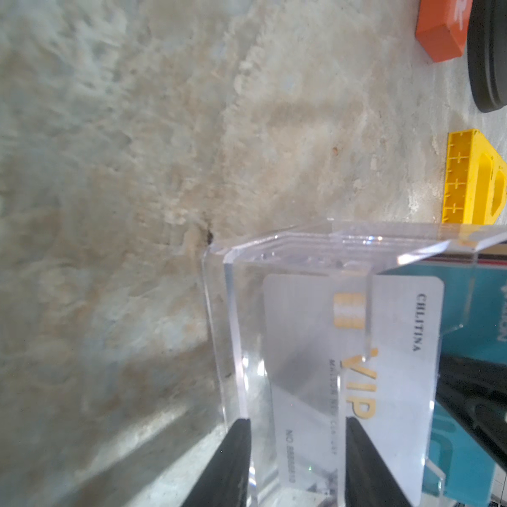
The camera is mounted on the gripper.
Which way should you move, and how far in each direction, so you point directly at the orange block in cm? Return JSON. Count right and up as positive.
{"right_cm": 7.8, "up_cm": 12.5}
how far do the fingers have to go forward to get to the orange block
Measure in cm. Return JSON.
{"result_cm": 11.8}
